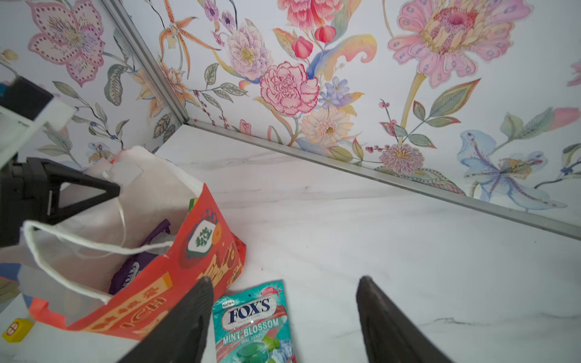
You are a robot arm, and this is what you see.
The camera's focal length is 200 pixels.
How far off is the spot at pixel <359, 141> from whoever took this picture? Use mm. 497 millimetres
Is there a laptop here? No, there is no laptop in view.
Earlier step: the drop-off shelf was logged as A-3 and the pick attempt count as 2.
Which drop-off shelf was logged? The drop-off shelf was logged as A-3.
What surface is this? It is a white, faintly veined surface against a floral wall.
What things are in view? Bag with handles, snack packets, black gripper, floral wall
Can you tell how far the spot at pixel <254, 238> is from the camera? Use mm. 455 millimetres
